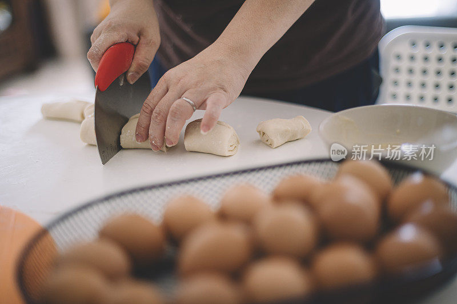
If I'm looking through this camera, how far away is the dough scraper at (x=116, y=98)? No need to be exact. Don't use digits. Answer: Sixty centimetres.
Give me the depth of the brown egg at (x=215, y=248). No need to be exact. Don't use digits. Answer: Thirty-three centimetres.
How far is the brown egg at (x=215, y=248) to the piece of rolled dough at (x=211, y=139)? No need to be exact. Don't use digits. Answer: Twenty-five centimetres.
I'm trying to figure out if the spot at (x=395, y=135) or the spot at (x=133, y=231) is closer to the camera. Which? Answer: The spot at (x=133, y=231).
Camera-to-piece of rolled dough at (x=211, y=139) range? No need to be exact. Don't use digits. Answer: Fifty-seven centimetres.
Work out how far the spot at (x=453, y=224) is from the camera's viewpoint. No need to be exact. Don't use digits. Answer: Thirty-three centimetres.
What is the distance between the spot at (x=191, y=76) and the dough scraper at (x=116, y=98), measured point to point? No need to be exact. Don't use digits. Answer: Ten centimetres.
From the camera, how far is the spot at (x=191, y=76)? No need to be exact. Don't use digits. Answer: Fifty-six centimetres.
